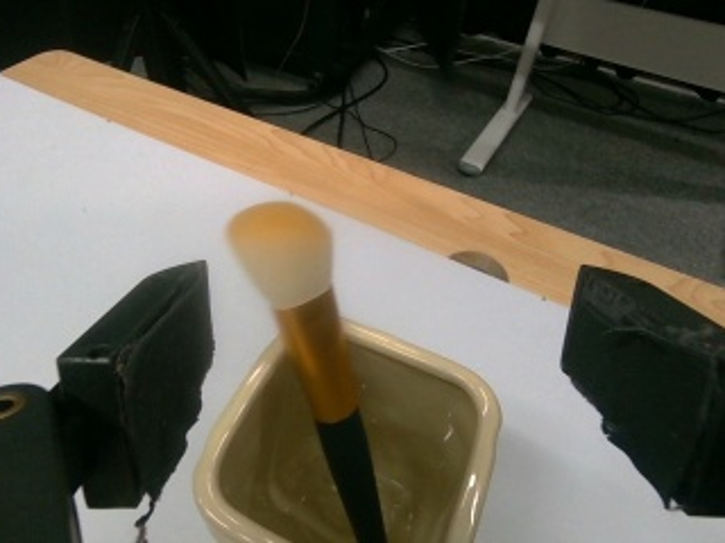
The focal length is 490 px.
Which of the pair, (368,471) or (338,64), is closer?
(368,471)

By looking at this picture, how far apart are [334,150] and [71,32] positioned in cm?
114.0

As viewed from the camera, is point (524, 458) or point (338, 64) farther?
point (338, 64)

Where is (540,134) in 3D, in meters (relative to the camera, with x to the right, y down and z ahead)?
(0.567, -0.439, 1.602)

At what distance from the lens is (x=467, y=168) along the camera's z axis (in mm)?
1433

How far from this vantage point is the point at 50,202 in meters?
0.36

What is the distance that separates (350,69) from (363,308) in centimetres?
160.6

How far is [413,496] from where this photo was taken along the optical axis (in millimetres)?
235

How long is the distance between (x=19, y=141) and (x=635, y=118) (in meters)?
1.83

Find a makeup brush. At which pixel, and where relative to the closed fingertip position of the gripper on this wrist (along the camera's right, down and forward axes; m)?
(306, 340), offset (-0.021, 0.013, 0.043)

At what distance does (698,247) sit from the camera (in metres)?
1.31

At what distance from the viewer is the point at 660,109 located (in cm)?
176.0

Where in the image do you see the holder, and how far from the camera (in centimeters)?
(436,435), 20.2 centimeters

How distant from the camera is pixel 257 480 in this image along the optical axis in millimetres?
199

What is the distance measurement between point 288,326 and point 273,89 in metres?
1.65

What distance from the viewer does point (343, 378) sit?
16.7 cm

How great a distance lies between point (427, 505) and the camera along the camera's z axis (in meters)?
0.23

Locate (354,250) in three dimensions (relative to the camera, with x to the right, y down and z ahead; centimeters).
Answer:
(-0.6, -1.5, 35.6)
